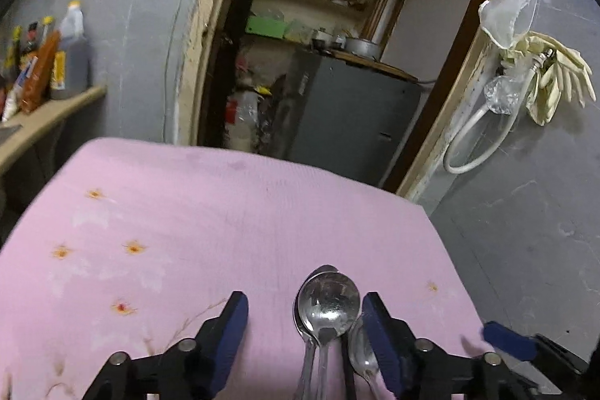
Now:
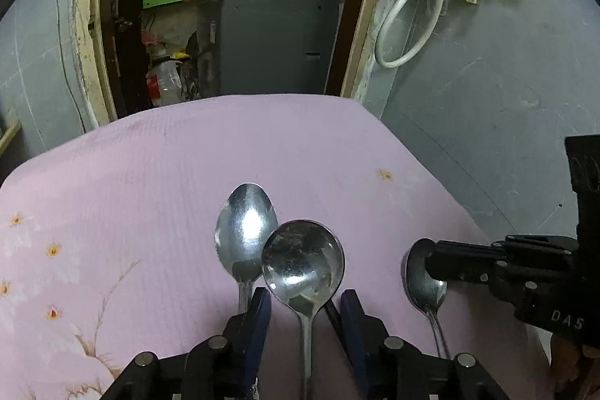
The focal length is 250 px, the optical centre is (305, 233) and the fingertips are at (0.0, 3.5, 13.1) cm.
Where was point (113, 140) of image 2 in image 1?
[215, 170]
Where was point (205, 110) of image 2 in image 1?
[303, 180]
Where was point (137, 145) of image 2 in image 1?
[239, 188]
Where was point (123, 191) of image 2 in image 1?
[221, 227]
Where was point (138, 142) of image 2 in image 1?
[240, 185]
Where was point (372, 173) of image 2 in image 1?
[423, 283]
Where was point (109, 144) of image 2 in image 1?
[211, 173]
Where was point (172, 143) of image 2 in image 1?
[272, 201]
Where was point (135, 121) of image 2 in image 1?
[239, 160]
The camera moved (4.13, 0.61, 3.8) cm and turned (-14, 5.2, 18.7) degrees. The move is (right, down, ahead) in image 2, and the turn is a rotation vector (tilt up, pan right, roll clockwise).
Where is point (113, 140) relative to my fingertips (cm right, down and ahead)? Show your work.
Same point in image 1: (215, 170)
Lens distortion: too large to triangulate
Estimated depth: about 16.1 cm
Right of the camera: about -17.1 cm
Down from the camera: about -8.3 cm
Offset = (right, down, depth) - fingertips = (-17.1, -8.3, 16.1) - (0.0, 3.5, 13.1) = (-17.1, -11.8, 3.0) cm
Would closing now pinch that exact spot? no
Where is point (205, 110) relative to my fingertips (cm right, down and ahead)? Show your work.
Same point in image 1: (303, 180)
Lens distortion: too large to triangulate
Estimated depth: about 20.2 cm
Right of the camera: about -9.5 cm
Down from the camera: about -11.7 cm
Offset = (right, down, depth) - fingertips = (-9.5, -11.7, 20.2) - (0.0, 3.5, 13.1) = (-9.5, -15.2, 7.1) cm
Would closing now pinch that exact spot? no
